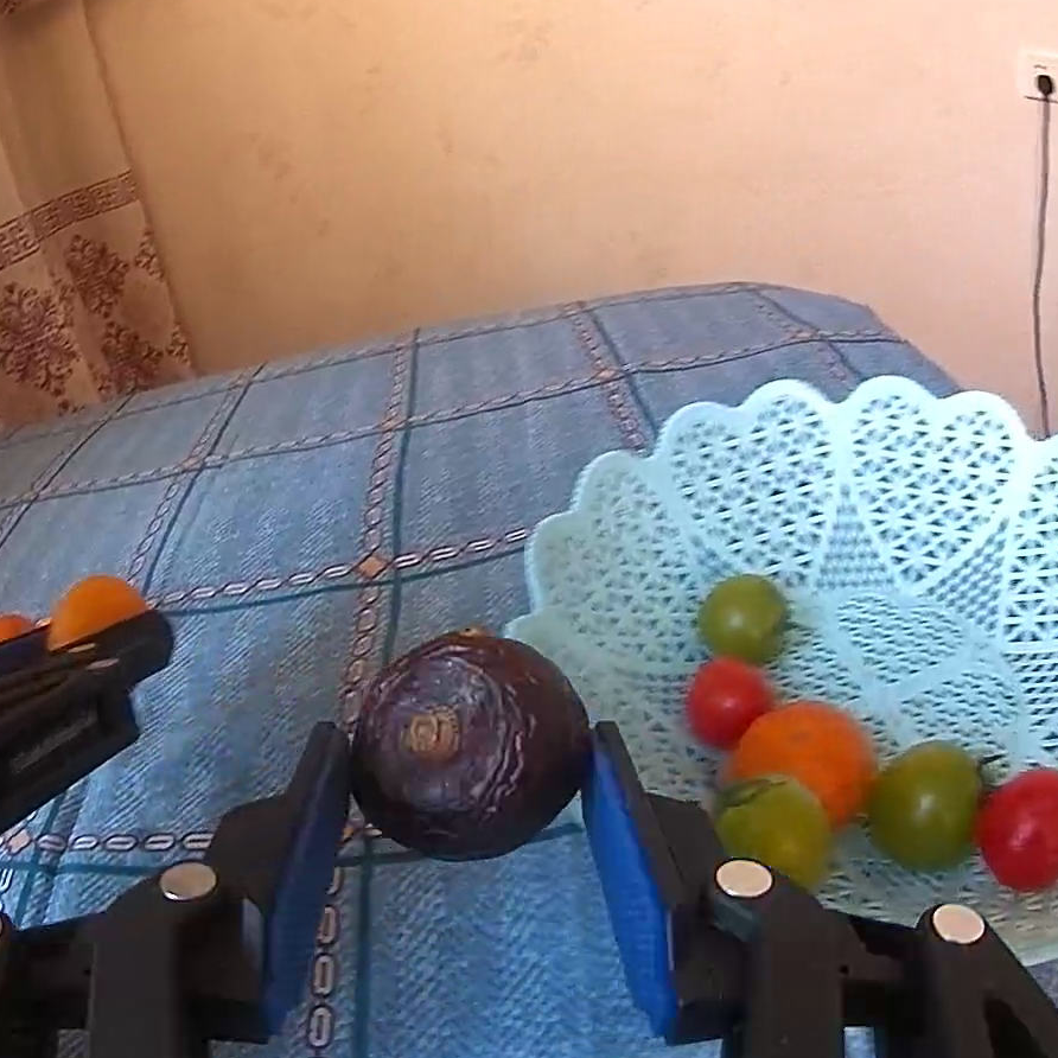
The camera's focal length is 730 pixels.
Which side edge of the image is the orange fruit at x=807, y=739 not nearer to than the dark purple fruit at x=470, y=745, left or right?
left
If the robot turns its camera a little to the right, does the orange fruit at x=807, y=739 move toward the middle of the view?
yes
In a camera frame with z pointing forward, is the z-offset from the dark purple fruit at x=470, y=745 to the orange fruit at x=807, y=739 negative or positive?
positive
